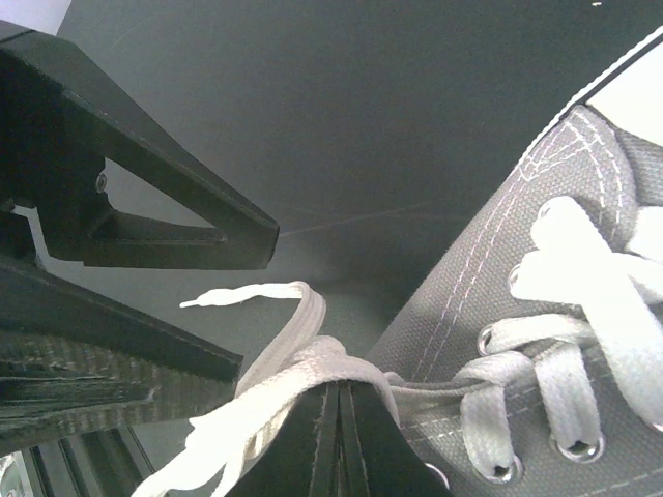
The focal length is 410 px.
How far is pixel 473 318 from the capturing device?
9.5 cm

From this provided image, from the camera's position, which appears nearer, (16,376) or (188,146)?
(16,376)

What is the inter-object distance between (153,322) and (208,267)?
0.050 m

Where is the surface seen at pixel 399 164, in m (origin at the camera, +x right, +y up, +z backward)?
(0.029, 0.035, -0.165)

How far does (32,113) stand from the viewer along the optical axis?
0.098 m

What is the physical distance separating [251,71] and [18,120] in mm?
155

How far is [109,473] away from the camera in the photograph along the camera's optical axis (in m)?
0.230

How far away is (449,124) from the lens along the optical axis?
15.6cm

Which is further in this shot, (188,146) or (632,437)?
(188,146)

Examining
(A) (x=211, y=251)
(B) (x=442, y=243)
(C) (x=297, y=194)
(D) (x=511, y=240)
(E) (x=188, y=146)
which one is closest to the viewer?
(D) (x=511, y=240)

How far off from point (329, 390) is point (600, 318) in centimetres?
5.1

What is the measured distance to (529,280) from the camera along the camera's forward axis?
0.083 meters

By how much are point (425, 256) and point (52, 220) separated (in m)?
0.123

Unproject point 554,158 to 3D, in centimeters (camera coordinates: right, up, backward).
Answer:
(5.3, 2.1, -9.4)

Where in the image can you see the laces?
(275, 357)

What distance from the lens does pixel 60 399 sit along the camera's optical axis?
0.268ft

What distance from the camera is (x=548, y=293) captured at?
0.079m

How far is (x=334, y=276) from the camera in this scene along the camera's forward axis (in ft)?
0.564
